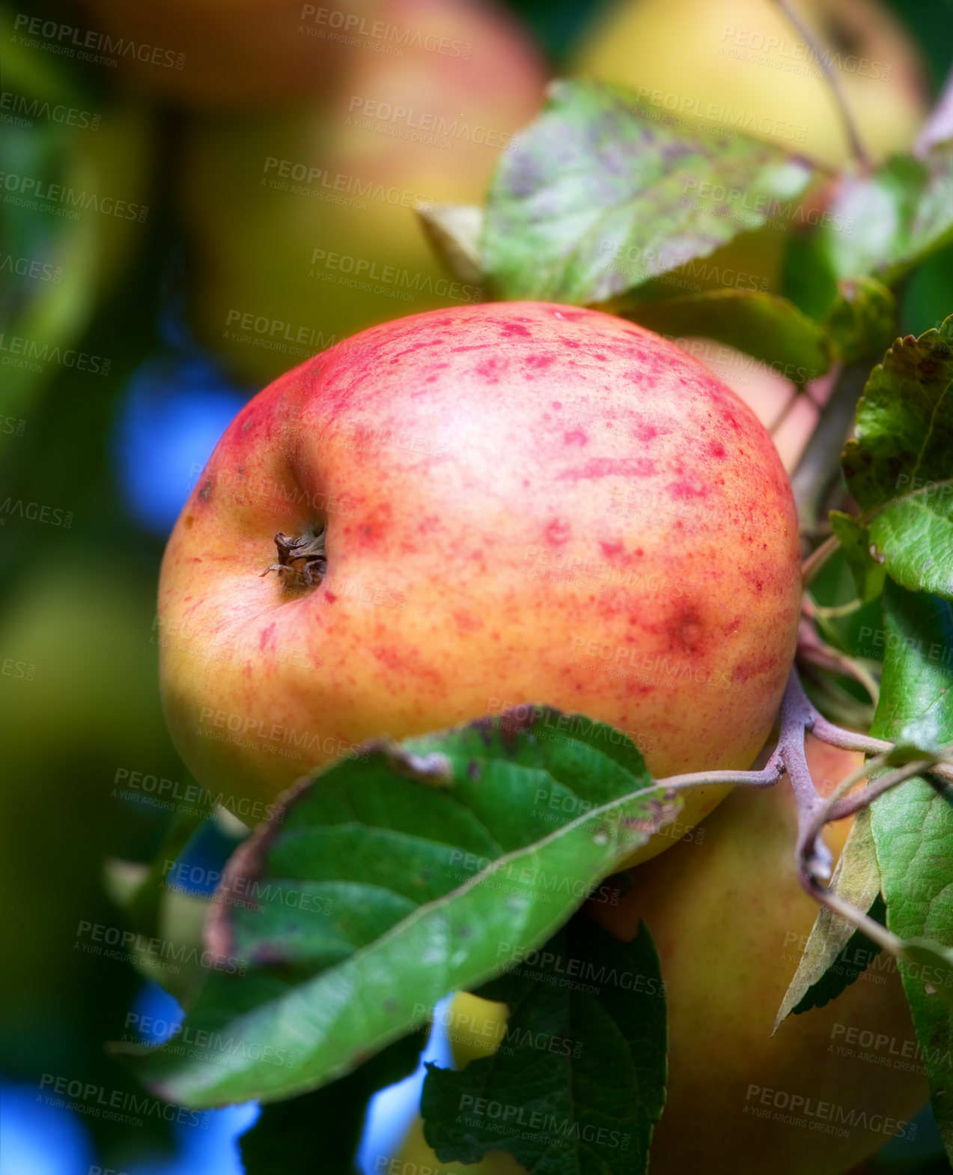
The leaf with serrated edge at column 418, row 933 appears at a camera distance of 0.176 metres.
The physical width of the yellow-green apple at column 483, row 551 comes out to 0.071 metres.
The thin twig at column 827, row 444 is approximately 0.005 metres in width.
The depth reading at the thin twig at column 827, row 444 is 0.254 metres.
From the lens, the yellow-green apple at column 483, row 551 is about 0.188 metres away.
